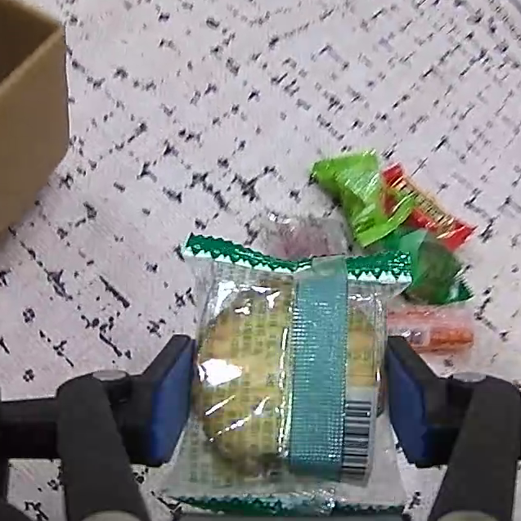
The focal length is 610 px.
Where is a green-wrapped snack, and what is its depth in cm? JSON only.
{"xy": [352, 177], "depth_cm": 34.9}
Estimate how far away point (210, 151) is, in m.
0.343
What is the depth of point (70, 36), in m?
0.348
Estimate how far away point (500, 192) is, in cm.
42.9
